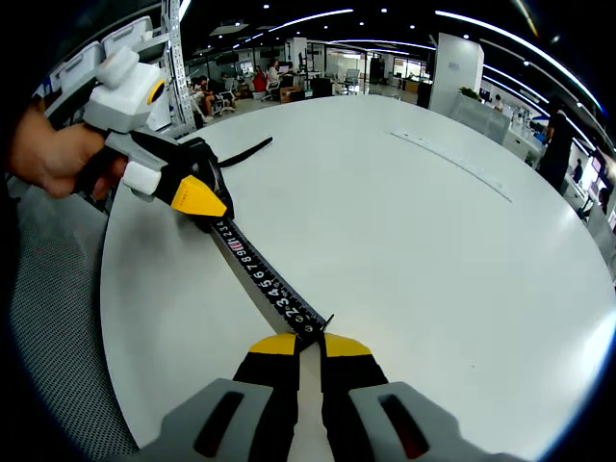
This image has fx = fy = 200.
What's the camera's distance to the point at (353,184)? 24.1 cm.
Distance from camera: which is greater, the point at (419,161) or the point at (215,297)? The point at (419,161).
How far is the point at (417,361) from where the picture was taken? 10.8 cm.
How far away from the viewer does the point at (179,380) sit? 9.8 cm.
Which is the closer of the two, the point at (381,293) or the point at (272,207)? The point at (381,293).
